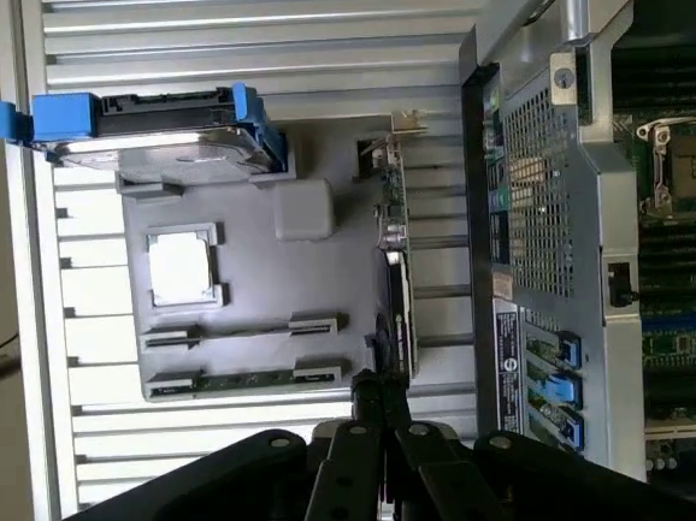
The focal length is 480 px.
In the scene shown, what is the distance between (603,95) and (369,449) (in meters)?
0.204

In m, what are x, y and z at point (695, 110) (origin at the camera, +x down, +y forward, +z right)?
(-0.113, 0.356, 0.262)

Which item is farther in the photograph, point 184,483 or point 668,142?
point 668,142

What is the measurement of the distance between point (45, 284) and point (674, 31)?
511mm

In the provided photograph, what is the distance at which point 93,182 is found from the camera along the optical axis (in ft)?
1.214

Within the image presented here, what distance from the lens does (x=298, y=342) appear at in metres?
0.366

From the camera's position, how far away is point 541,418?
32.9cm

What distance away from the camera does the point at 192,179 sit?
326 mm

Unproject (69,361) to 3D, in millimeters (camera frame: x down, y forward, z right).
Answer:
(81, 376, -224)

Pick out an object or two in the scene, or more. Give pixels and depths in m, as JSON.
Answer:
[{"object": "ram", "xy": [247, 380], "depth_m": 0.356}]

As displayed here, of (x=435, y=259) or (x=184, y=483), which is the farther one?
(x=435, y=259)

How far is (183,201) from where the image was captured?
0.362m

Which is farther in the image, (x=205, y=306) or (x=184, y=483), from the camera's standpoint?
(x=205, y=306)

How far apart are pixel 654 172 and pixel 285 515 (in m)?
0.371

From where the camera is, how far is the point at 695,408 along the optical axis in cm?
36.5

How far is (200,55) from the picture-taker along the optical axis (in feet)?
1.208

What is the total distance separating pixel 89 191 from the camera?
370mm

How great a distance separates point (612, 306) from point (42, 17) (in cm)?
44.3
